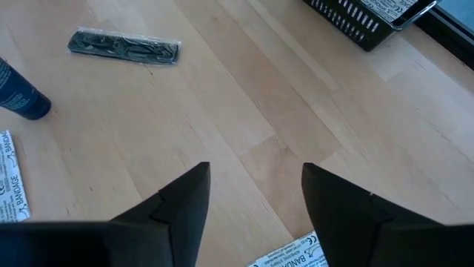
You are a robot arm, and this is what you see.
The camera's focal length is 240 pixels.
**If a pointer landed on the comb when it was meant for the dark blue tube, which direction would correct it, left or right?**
Left

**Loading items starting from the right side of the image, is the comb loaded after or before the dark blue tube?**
Before

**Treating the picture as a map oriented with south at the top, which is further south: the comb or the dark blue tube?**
The comb

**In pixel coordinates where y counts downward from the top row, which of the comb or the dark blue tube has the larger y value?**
The dark blue tube

